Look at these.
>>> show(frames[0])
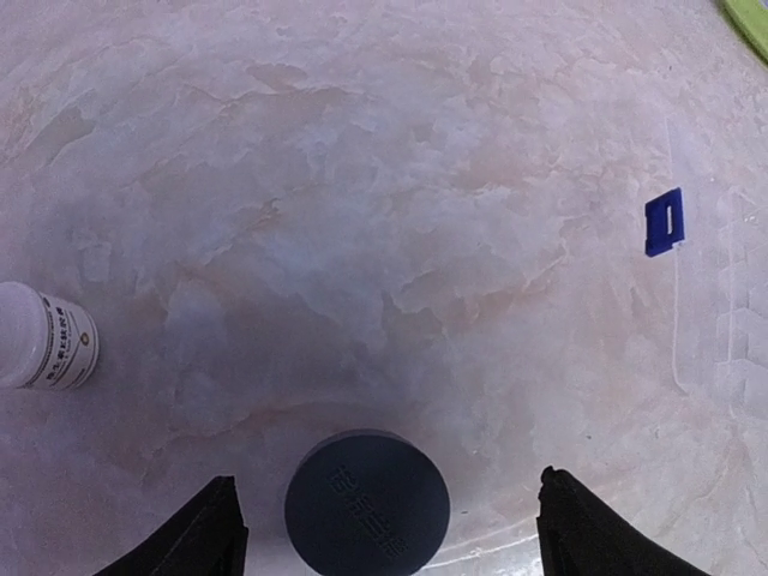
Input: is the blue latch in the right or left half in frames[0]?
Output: right
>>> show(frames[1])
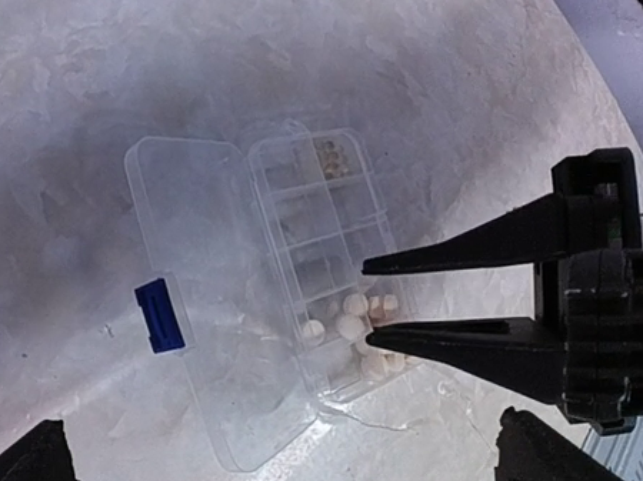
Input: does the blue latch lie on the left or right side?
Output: left
